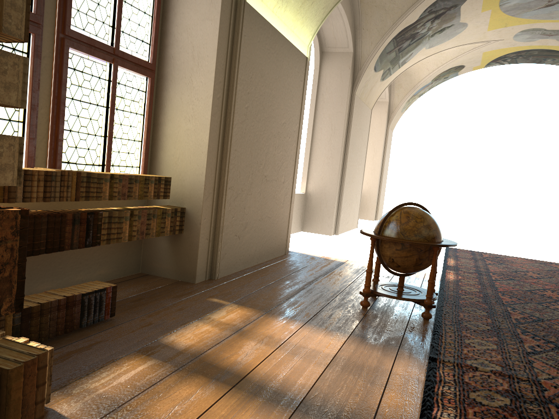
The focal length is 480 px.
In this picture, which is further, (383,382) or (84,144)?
(84,144)

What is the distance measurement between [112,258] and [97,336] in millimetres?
2134

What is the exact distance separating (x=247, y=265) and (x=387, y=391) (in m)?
4.54

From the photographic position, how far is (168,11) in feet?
21.7

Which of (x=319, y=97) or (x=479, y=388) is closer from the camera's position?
(x=479, y=388)

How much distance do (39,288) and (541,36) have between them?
18444mm

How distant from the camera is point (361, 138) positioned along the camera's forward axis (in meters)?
16.0

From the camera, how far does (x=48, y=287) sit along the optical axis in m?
5.39

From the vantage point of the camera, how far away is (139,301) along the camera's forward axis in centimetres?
558

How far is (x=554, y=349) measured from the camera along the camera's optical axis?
5371 millimetres

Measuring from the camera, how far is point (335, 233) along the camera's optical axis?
47.4 feet

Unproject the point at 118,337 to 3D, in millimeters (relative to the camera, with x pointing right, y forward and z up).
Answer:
(-1461, 4385, -1077)

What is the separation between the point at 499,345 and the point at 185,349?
340 centimetres

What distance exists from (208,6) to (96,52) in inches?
67.9

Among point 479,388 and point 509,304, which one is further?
point 509,304

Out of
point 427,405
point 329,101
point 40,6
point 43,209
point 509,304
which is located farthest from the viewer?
point 329,101

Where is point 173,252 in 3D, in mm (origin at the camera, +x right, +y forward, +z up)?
(-1482, 6789, -473)

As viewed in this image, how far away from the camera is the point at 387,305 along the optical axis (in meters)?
6.66

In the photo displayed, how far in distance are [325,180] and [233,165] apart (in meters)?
7.24

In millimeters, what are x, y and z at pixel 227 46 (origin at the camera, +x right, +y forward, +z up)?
(-709, 6656, 2382)

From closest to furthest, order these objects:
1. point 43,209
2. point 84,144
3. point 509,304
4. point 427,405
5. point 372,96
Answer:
point 427,405 → point 43,209 → point 84,144 → point 509,304 → point 372,96

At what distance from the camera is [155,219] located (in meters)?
6.02

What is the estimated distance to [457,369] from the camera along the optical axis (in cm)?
446
